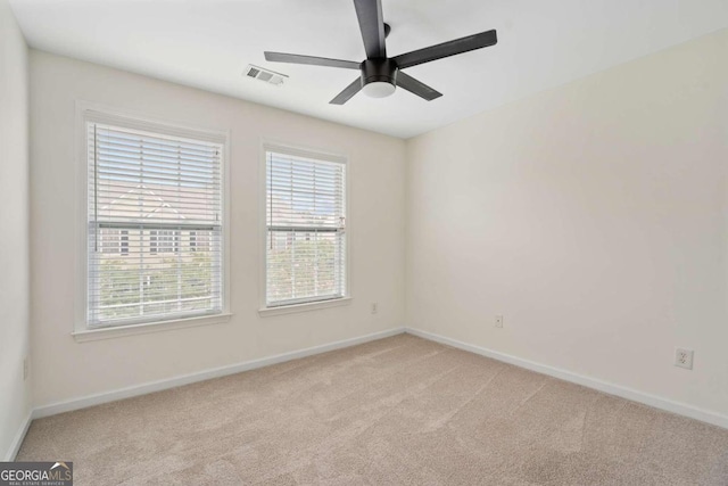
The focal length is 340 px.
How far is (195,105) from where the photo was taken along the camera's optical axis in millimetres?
2930

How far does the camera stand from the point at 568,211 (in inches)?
116

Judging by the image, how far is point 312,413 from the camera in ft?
7.88

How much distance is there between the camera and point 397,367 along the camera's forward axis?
10.7 feet

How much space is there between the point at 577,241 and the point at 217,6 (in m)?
3.11

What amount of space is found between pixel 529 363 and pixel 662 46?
2.69 m

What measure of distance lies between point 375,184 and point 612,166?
2.36m

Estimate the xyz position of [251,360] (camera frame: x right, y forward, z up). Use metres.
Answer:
(-1.07, 3.24, -1.12)

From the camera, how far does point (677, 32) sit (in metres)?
2.21

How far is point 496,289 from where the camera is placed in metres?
3.48

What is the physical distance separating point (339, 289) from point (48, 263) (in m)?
2.52

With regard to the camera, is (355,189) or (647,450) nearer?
(647,450)

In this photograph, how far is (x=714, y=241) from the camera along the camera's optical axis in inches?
87.7

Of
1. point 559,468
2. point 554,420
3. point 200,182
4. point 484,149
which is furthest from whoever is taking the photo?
point 484,149

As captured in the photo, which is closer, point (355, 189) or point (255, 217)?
point (255, 217)

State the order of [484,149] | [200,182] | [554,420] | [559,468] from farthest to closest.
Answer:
[484,149] > [200,182] > [554,420] > [559,468]

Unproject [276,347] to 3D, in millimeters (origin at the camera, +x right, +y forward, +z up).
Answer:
(-872, 3406, -1049)

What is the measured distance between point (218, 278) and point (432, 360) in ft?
7.28

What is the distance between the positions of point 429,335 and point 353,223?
1.65 metres

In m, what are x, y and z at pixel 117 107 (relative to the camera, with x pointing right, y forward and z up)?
(-1.88, 2.59, 1.03)

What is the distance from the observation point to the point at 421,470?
5.95ft

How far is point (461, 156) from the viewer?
150 inches

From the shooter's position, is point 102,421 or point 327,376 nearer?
point 102,421
